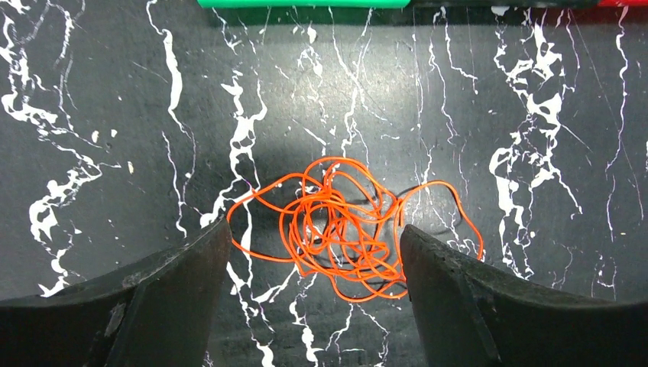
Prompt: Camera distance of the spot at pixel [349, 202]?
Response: About 23.6 centimeters.

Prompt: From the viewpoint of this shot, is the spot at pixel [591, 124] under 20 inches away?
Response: Yes

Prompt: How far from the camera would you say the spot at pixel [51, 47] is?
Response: The spot at pixel [51, 47] sits about 20.0 centimeters away.

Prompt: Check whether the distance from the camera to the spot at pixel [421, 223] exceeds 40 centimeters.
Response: No

